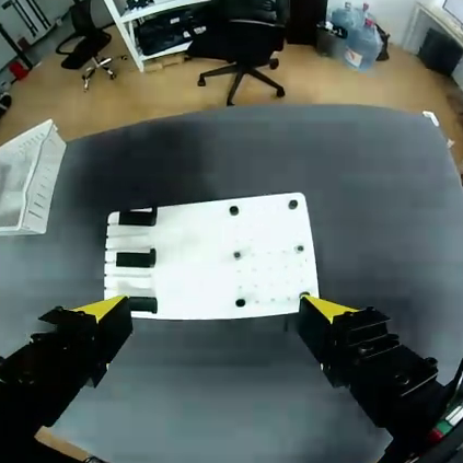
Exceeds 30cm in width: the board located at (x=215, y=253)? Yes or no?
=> no
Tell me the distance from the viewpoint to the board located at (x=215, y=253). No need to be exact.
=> 30cm
